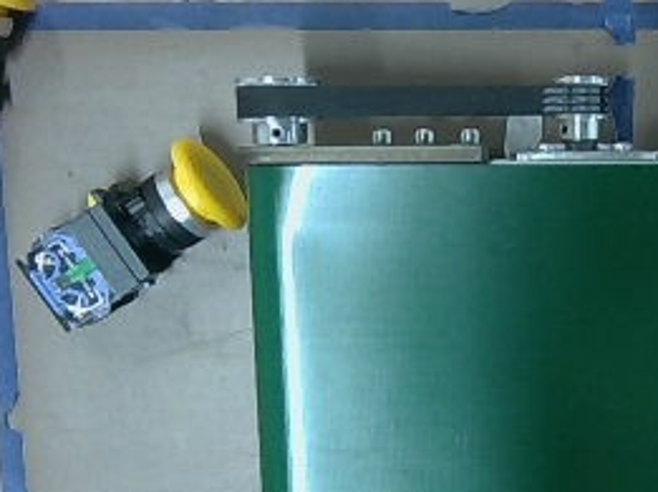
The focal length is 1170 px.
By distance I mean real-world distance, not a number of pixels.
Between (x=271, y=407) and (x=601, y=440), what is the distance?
11.1 centimetres

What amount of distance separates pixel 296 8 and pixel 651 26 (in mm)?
132

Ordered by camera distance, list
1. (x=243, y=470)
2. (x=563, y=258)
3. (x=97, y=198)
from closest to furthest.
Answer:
(x=563, y=258) < (x=97, y=198) < (x=243, y=470)

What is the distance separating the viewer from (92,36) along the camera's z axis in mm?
462

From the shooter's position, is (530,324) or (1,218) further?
(1,218)

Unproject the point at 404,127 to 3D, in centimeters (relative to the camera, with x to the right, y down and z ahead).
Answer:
(2.5, -3.9, 39.3)

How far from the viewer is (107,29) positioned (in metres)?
0.461

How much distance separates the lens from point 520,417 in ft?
1.242

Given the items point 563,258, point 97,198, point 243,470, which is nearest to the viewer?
point 563,258

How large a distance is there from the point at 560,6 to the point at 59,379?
0.243 metres

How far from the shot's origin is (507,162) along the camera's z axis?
37.1 centimetres

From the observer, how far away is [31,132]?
0.472 metres

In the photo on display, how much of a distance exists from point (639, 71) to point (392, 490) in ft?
0.589

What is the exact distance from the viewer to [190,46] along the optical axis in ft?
1.497

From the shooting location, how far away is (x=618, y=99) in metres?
0.431

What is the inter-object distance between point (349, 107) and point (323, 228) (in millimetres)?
40

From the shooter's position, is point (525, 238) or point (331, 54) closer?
point (525, 238)

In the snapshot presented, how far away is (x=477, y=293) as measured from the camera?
1.235 feet

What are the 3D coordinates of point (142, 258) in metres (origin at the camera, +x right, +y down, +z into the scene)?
(-0.067, 0.005, 0.440)

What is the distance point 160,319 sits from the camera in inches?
18.59

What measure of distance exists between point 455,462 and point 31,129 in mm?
211

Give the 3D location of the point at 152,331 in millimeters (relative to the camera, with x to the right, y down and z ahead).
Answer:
(-68, 34, 473)

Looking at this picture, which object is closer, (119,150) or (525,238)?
(525,238)
